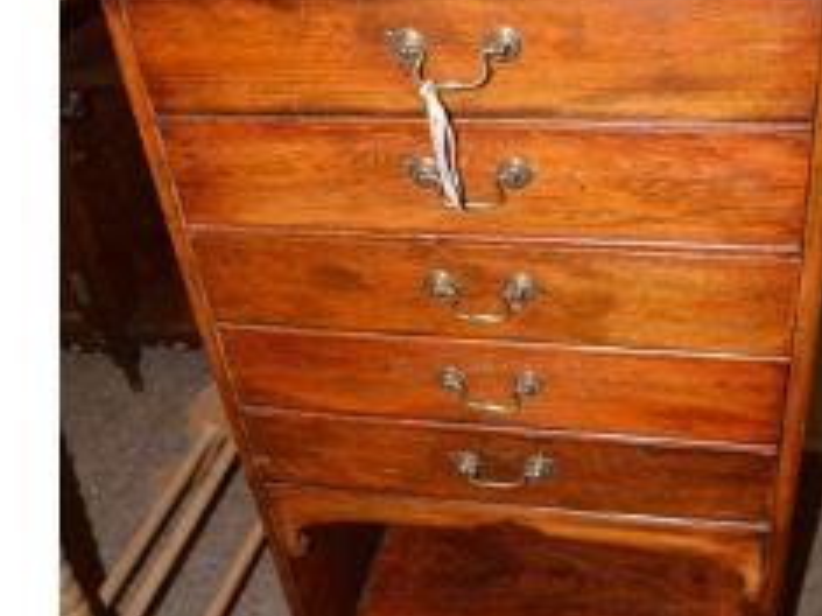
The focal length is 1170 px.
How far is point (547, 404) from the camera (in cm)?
99.4
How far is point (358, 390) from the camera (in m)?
1.02
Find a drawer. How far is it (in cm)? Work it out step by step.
Position in the image: (533, 82)
Edge pixels: (134, 47), (820, 47)
Span in the image = 820 - 134 = 686 px
True span ≈ 48.2 cm
Distance = focal length * true span / span in the image = 1170 * 48.2 / 686 = 82.2 cm
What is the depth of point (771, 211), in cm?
85.4
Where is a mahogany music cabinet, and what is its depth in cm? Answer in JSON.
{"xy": [512, 253], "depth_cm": 91.2}
